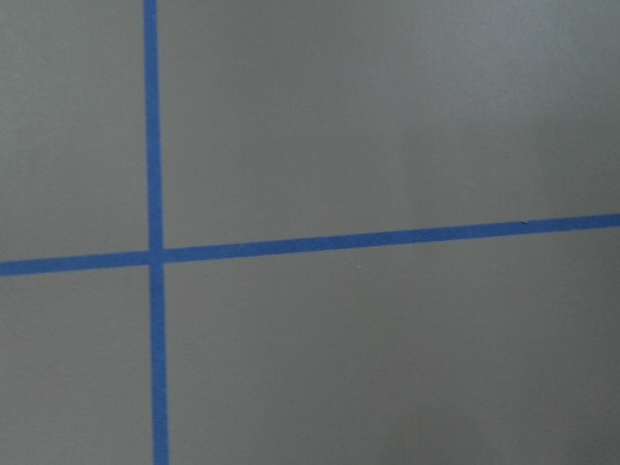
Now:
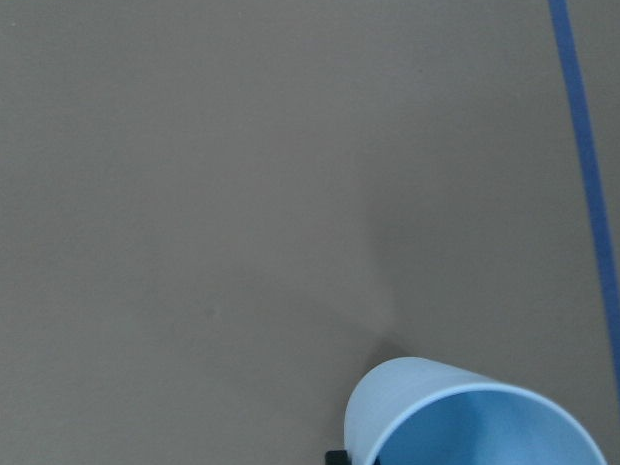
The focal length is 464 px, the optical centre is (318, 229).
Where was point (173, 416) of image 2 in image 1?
out of view
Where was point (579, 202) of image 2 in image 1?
out of view
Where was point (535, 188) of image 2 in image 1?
out of view
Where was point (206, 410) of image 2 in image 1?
out of view
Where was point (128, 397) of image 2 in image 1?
out of view
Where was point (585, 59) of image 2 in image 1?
out of view
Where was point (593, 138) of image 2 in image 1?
out of view
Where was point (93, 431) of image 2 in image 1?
out of view
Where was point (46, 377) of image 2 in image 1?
out of view
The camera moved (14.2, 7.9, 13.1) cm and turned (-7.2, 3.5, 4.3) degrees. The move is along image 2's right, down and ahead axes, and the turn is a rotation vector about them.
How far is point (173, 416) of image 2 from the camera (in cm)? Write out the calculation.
Match in image 1: out of view, so can't triangulate
Depth by eye ≈ 21.0 cm
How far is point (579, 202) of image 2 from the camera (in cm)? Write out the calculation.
Match in image 1: out of view, so can't triangulate
Depth by eye ≈ 23.7 cm
